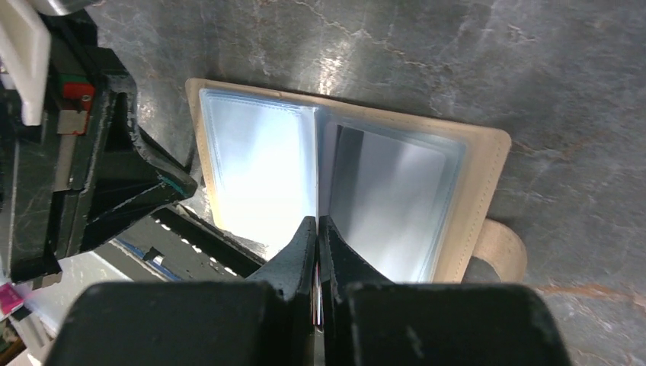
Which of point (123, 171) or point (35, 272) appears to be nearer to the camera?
point (35, 272)

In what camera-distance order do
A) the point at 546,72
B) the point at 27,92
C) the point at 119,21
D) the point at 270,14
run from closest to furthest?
the point at 27,92 → the point at 546,72 → the point at 270,14 → the point at 119,21

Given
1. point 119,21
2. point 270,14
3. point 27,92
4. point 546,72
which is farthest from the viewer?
point 119,21

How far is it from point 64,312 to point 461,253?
63.6 centimetres

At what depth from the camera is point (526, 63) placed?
0.369 ft

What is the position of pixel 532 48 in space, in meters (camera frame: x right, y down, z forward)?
(0.071, -0.046, 0.110)

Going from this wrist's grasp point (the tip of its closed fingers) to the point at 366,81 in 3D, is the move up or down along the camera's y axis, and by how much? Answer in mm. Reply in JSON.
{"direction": "up", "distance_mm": 61}

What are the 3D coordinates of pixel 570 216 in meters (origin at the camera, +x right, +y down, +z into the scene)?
(0.099, 0.013, 0.129)

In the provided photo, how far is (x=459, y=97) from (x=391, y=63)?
0.098ft

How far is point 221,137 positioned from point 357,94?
0.086 metres

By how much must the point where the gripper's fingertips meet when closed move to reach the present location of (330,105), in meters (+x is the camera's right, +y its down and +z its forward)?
(0.005, -0.054, 0.003)

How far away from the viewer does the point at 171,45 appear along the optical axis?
17.8 centimetres

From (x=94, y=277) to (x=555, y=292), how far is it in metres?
0.451

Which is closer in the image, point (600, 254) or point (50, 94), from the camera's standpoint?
point (50, 94)

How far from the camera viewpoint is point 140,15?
17.7 cm

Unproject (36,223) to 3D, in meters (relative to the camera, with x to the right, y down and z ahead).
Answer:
(-0.103, 0.014, 0.117)

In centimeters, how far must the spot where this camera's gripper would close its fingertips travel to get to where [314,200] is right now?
3.3

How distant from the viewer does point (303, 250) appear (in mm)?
100

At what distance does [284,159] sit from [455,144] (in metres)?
0.085

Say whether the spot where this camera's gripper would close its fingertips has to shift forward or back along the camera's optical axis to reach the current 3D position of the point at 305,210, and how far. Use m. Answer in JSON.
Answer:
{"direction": "forward", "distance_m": 0.037}

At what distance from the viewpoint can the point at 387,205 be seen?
165 millimetres

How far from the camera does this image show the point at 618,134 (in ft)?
0.362

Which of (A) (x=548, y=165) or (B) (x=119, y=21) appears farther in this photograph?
(B) (x=119, y=21)

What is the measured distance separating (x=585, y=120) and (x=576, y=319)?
9.5 centimetres

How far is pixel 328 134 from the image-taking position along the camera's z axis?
0.526 feet

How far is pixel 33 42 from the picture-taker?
0.265 ft

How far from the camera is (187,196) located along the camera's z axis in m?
0.212
